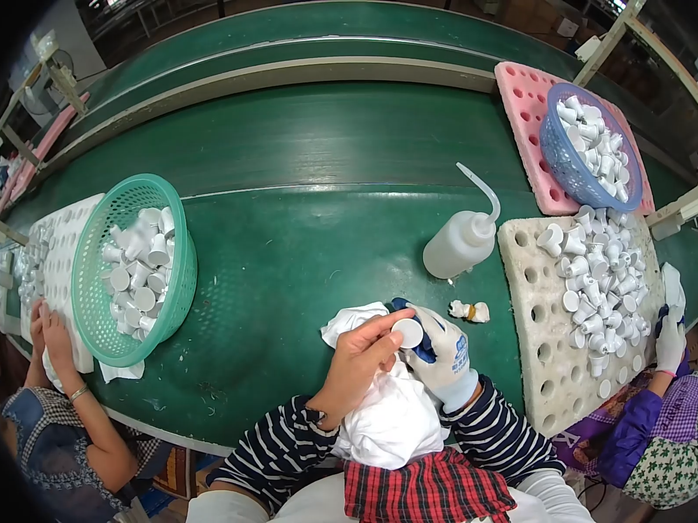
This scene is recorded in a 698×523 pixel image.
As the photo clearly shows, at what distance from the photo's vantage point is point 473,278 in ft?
1.193

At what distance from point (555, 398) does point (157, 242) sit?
0.637 metres

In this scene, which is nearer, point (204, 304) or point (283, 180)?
point (204, 304)

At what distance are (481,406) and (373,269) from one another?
0.230 meters

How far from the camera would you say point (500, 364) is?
12.74 inches

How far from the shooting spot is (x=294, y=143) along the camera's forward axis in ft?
1.438

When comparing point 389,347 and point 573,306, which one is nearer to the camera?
point 389,347

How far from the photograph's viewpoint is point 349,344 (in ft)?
0.914

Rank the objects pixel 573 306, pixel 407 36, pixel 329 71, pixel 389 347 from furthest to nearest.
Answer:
1. pixel 407 36
2. pixel 329 71
3. pixel 573 306
4. pixel 389 347

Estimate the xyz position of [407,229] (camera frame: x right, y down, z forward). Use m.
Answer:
(0.084, -0.047, 0.382)

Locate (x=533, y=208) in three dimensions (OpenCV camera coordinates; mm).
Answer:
(327, -96, 390)

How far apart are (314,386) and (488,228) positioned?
283mm

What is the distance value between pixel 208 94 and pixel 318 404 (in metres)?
0.630

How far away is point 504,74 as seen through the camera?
1.306ft

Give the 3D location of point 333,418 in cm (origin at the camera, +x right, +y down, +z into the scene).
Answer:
(-2.0, 17.5, 26.1)

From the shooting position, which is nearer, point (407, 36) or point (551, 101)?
point (551, 101)

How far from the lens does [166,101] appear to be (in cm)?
43.4

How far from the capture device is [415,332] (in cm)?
27.7

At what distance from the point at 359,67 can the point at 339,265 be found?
40.9 cm

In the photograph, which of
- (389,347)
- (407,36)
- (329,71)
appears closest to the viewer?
(389,347)

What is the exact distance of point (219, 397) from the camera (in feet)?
1.037

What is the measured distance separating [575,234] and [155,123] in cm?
93.9

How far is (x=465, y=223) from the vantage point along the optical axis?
0.863 ft
